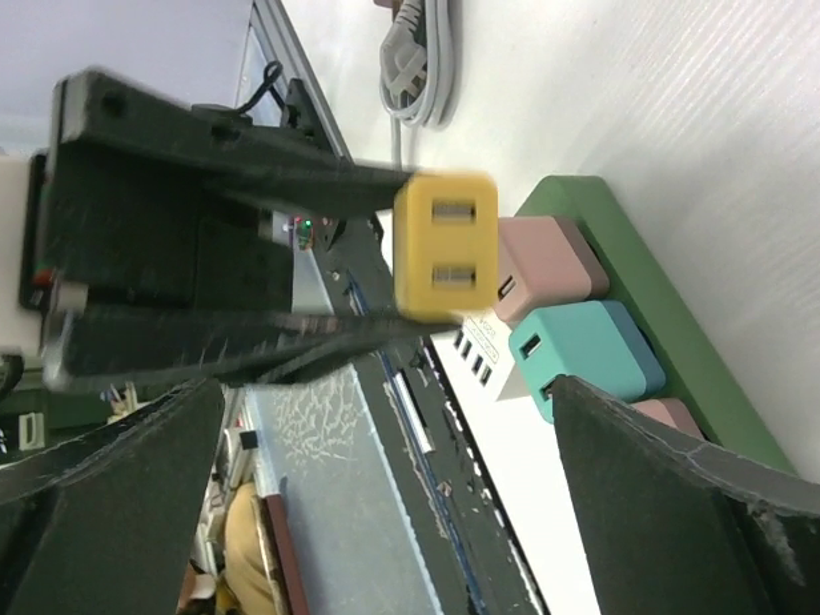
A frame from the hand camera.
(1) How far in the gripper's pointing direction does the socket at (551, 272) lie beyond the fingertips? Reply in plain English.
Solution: The fingertips would draw even with the socket at (551, 272) after a forward move of 3.0 in.
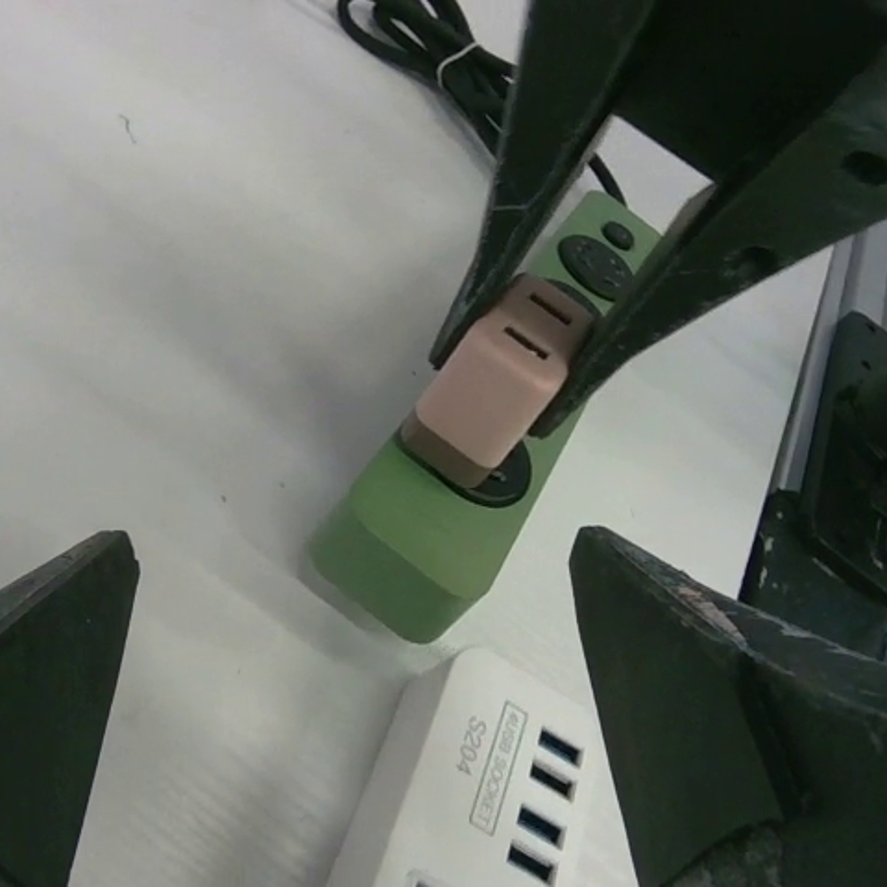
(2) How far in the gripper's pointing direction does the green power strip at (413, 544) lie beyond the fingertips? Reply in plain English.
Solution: The fingertips would draw even with the green power strip at (413, 544) after a forward move of 1.2 in.
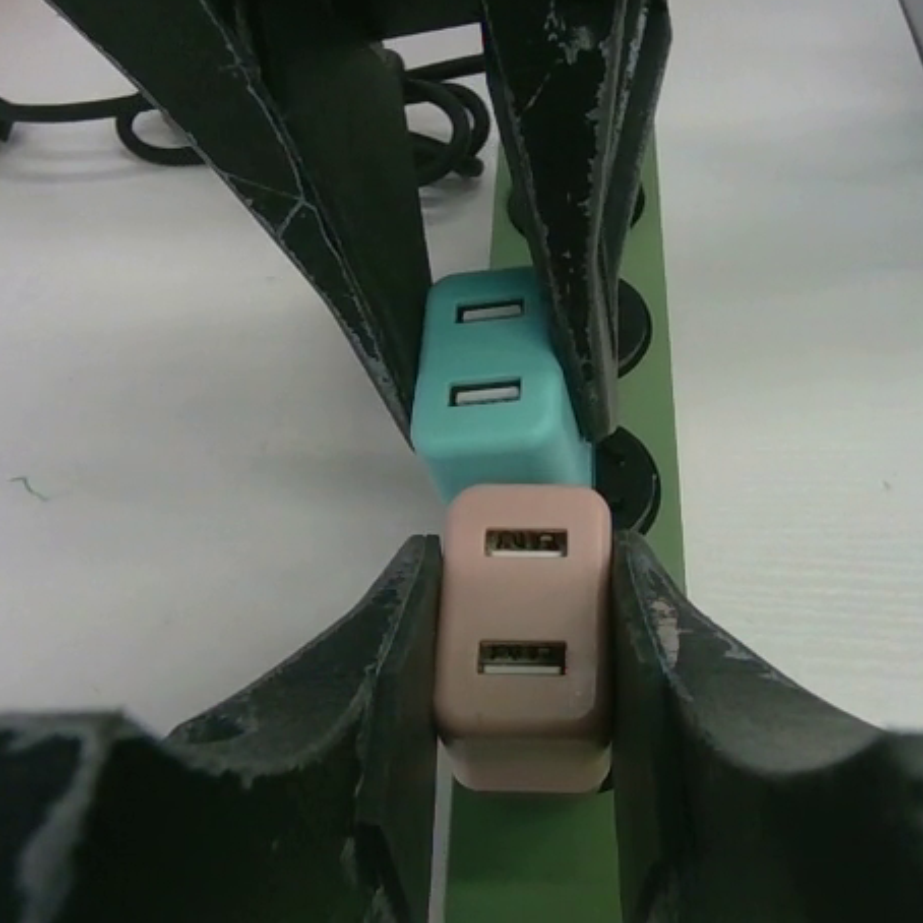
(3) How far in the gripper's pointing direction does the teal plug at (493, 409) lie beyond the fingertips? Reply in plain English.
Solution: The fingertips would draw even with the teal plug at (493, 409) after a forward move of 0.6 in.
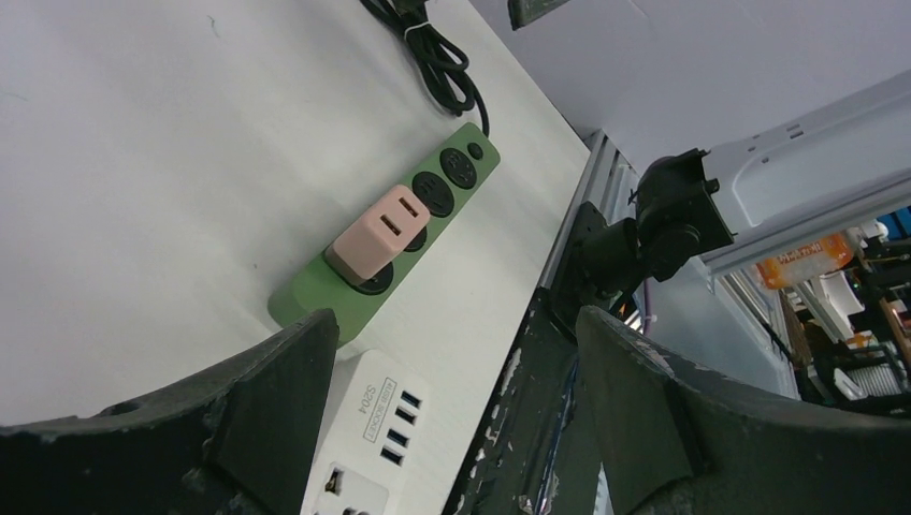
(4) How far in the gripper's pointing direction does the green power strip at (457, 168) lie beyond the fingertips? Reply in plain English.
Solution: The fingertips would draw even with the green power strip at (457, 168) after a forward move of 8.0 in.
